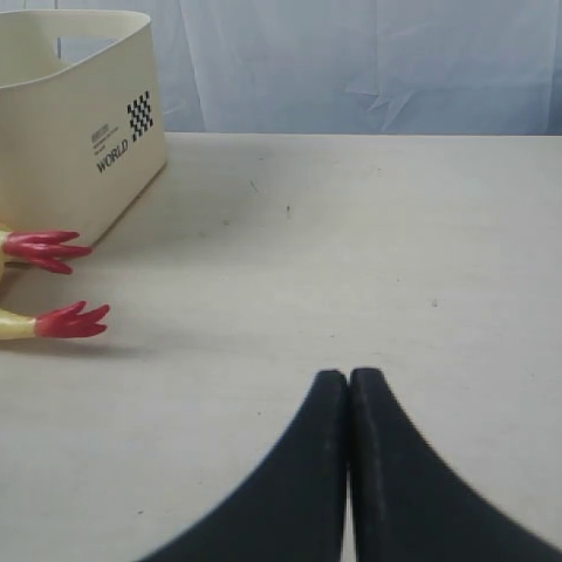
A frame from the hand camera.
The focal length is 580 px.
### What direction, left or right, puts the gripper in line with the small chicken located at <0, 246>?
left

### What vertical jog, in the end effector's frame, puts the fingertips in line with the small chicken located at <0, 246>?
down: 1.7 inches

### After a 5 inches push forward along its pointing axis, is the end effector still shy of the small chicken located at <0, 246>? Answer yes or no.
yes

